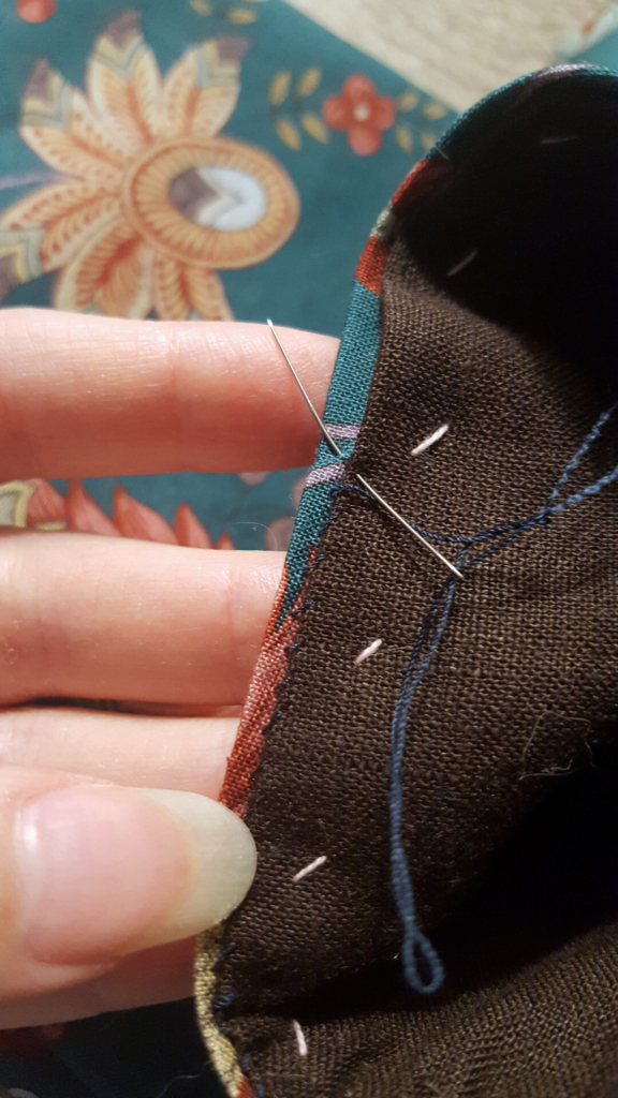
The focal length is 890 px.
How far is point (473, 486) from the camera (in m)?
0.064
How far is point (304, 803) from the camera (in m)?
0.059
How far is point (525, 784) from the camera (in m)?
0.059
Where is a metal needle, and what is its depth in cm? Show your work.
Pixel: (358, 476)
Opposite edges: (266, 321), (457, 578)
Size in pixels = √((457 - 266)² + (578 - 321)²) = 320 px
Real size ≈ 2.4 cm
Depth = focal length · real size / size in pixels = 890 · 2.4 / 320 = 6.7 cm
